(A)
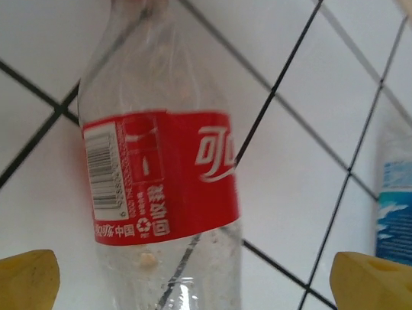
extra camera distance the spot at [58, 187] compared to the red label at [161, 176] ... 1.4 inches
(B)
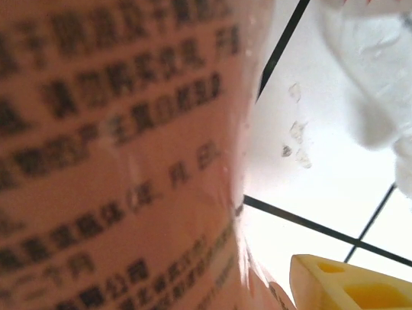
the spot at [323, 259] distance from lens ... 3.4 inches
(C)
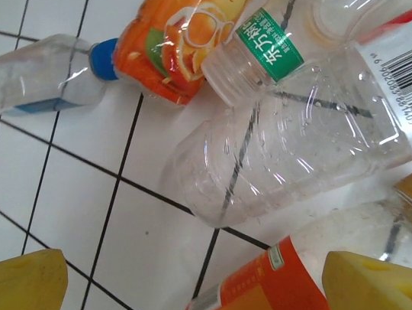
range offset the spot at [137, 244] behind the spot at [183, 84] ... 2.4 inches
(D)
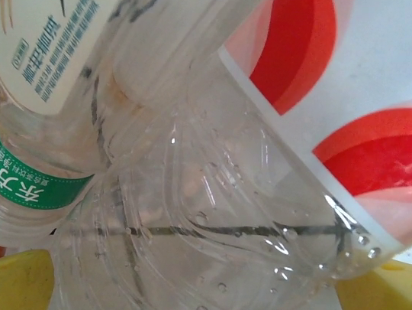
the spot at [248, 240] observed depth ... 5.1 inches
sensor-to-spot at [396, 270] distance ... 3.1 inches
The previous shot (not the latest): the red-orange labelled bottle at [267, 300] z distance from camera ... 5.6 inches
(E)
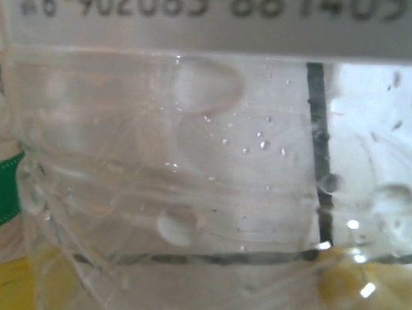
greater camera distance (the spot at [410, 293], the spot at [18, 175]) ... the spot at [18, 175]
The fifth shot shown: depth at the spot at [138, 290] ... 4.5 inches
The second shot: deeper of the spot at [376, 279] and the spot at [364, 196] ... the spot at [364, 196]
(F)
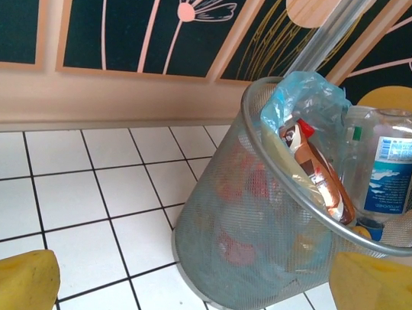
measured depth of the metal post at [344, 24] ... 27.9 inches
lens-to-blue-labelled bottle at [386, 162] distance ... 13.4 inches
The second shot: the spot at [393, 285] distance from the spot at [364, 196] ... 3.8 inches
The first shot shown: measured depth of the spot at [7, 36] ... 5.2 inches
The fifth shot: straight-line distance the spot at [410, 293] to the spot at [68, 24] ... 4.5 inches
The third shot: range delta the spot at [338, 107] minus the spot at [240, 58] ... -1.3 inches
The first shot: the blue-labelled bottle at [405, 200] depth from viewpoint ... 9.4 inches
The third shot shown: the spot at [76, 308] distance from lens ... 10.8 inches
